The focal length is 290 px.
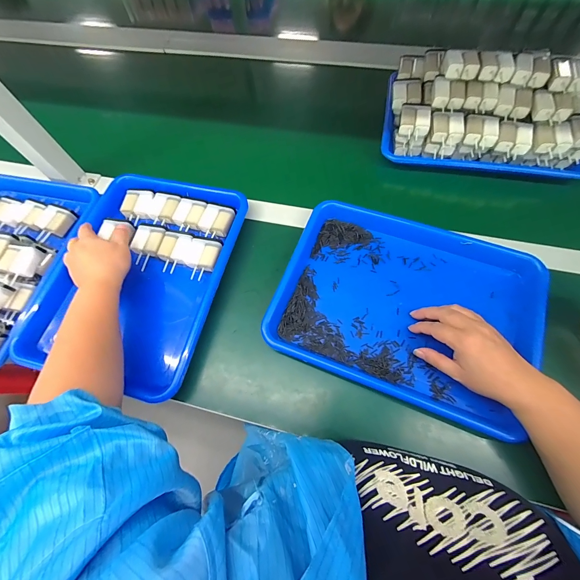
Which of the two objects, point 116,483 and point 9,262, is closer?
point 116,483

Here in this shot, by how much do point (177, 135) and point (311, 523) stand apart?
0.77 meters

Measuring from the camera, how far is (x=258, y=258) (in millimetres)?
463

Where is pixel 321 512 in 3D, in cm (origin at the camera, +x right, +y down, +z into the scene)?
(2.3, 16.1, 21.0)

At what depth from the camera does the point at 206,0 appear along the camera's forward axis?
108.3cm

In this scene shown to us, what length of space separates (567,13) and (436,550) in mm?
1341

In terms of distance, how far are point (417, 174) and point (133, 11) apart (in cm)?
134.5

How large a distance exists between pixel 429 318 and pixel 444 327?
31mm

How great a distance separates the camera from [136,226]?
473 millimetres

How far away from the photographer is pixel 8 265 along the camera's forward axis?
424 mm

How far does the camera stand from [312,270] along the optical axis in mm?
439

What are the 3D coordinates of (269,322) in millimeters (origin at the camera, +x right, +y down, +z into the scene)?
(-28, 44, 392)

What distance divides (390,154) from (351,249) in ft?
0.66

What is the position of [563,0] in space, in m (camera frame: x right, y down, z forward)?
(0.761, -0.805, 0.809)

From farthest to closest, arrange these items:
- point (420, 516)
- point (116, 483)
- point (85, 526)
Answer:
point (420, 516) > point (116, 483) > point (85, 526)

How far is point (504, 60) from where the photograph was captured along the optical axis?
0.43 meters

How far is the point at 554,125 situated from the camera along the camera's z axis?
422mm

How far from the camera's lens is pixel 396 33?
3.223ft

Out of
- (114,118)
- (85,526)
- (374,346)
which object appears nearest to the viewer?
(85,526)

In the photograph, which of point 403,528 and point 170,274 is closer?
point 403,528

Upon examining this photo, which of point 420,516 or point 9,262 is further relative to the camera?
point 9,262

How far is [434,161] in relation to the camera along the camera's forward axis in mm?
486

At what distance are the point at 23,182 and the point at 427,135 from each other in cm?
72.0
